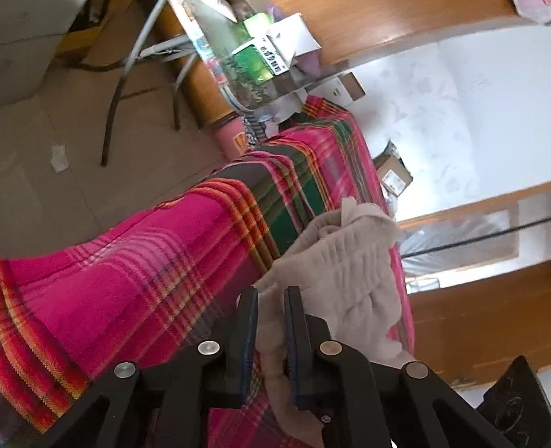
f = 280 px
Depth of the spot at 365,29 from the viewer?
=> 73.6 centimetres
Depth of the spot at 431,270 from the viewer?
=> 201.3 centimetres
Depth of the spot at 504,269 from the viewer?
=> 173.4 centimetres
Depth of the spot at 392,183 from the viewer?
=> 137.9 centimetres
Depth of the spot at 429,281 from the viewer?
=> 207.0 centimetres
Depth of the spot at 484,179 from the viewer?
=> 128.5 centimetres
